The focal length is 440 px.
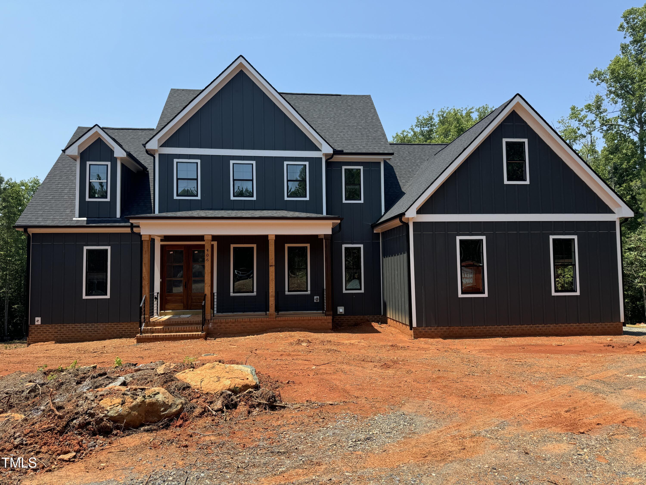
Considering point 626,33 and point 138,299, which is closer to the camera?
point 138,299

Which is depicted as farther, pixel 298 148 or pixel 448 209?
pixel 298 148

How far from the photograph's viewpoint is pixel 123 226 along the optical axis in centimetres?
1462

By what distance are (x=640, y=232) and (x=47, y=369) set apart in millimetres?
31216

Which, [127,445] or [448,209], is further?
[448,209]

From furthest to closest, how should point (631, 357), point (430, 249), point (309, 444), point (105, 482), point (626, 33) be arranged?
point (626, 33) > point (430, 249) > point (631, 357) > point (309, 444) > point (105, 482)

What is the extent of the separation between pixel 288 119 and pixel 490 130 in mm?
6937

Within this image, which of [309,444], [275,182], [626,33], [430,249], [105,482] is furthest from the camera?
[626,33]

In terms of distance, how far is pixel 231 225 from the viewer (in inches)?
553

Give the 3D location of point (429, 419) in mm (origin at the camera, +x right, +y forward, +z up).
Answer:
(1488, 6188, -2477)

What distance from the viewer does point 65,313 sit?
14477mm

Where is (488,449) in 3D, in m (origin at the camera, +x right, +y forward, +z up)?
(1.93, 5.13, -2.40)

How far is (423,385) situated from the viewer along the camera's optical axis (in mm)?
7949

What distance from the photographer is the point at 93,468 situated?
15.4 ft

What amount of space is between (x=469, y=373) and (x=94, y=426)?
22.0 feet

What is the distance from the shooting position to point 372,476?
14.7 feet

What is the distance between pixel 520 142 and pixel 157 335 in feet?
42.0

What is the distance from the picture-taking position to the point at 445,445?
208 inches

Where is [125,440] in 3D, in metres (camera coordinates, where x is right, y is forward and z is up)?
(-2.43, 5.42, -2.43)

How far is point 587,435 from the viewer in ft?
18.1

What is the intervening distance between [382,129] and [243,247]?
747 centimetres

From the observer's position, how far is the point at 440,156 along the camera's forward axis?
16859 millimetres

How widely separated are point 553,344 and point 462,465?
29.6 feet
